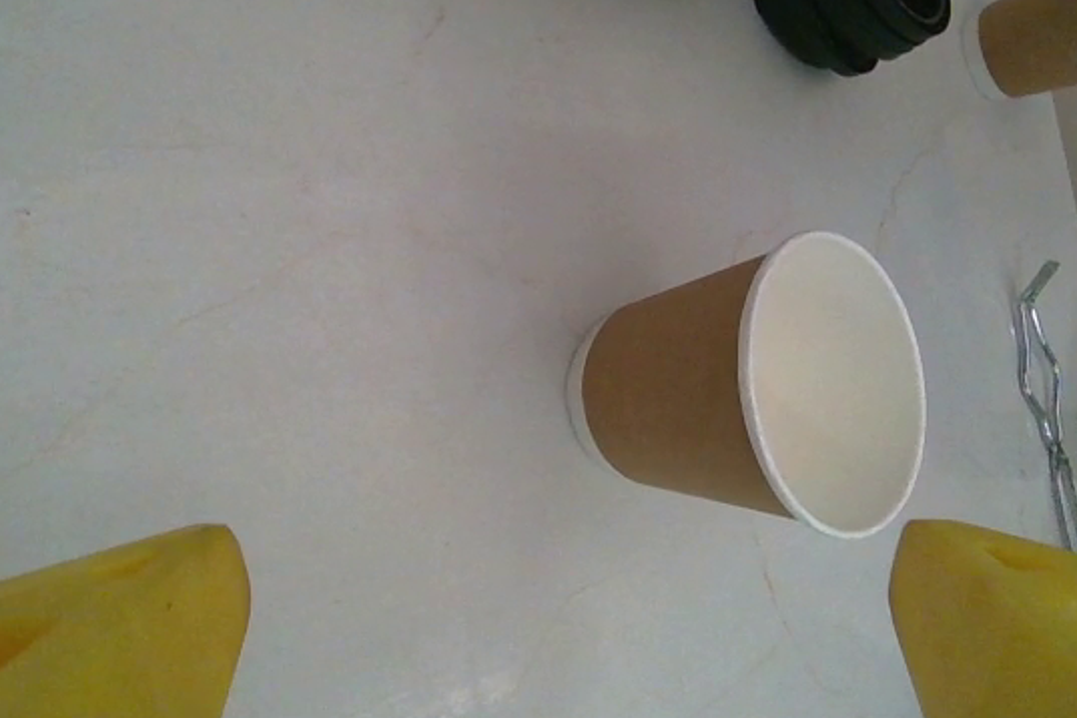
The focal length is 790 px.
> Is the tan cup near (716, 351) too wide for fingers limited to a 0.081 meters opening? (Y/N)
Y
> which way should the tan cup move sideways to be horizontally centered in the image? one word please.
left
